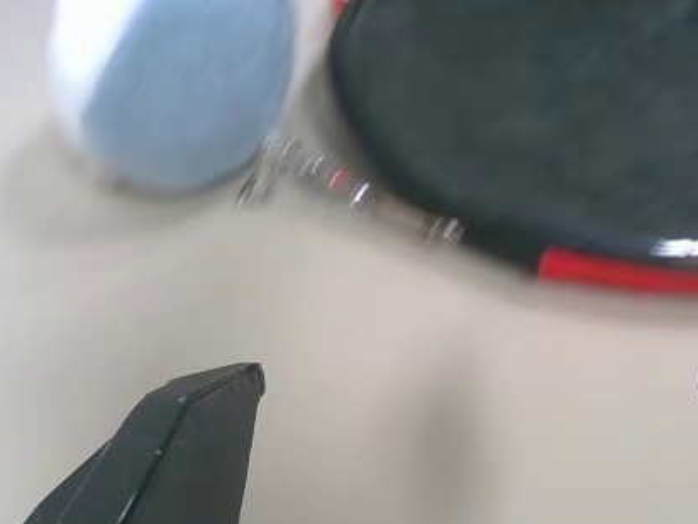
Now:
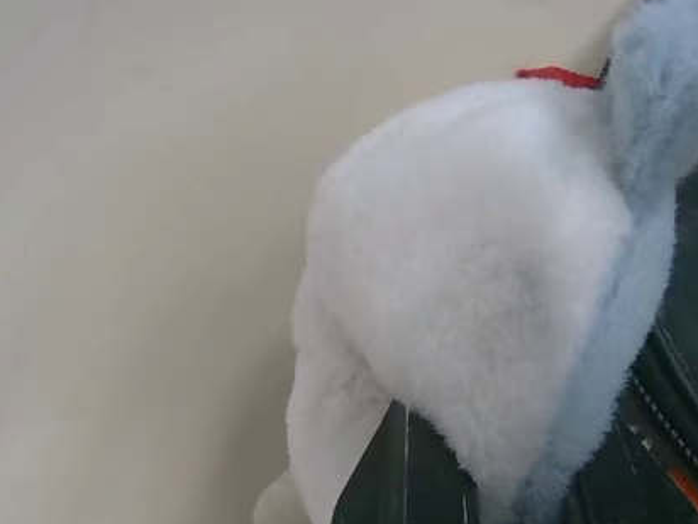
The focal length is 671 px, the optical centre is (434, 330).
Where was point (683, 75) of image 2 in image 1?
out of view
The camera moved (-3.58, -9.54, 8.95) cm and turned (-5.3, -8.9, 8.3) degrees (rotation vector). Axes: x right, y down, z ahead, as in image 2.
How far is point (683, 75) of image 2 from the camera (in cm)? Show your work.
Same point in image 1: out of view, so can't triangulate
Depth by eye ≈ 6.3 cm
